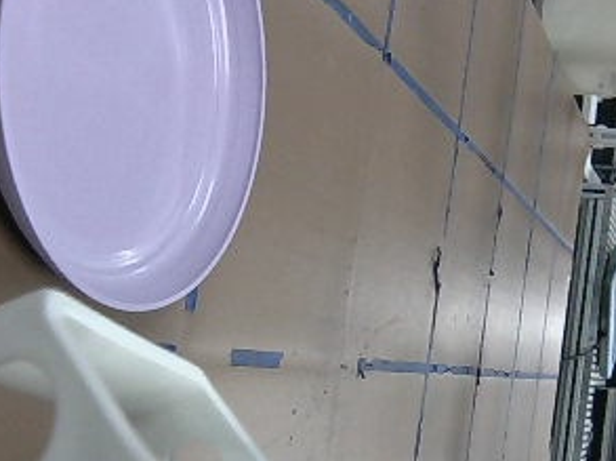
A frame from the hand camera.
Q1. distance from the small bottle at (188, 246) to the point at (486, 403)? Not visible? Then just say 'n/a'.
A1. n/a

Q2. Find a plate and give the pixel. Not visible? Then just say 'n/a'.
A2. (129, 53)

Q3. The point at (19, 165) is how far from the point at (417, 17)?
A3. 17.5 in

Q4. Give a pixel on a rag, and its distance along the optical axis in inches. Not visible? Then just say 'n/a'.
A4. n/a

Q5. How far off is the point at (240, 17) from whoever took this picture?
A5. 20.8 in

